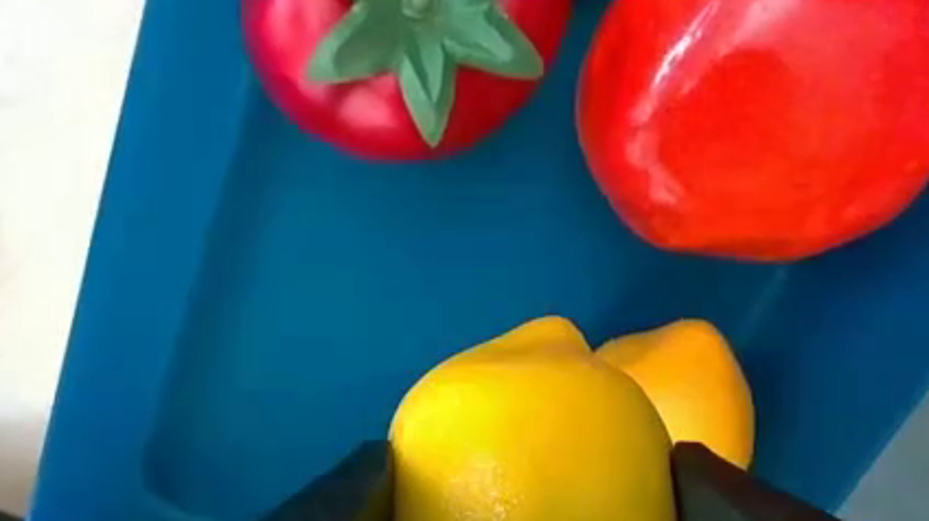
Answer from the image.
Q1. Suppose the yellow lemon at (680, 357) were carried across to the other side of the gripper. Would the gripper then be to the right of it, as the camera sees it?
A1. yes

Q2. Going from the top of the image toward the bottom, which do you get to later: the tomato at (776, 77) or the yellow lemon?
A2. the yellow lemon

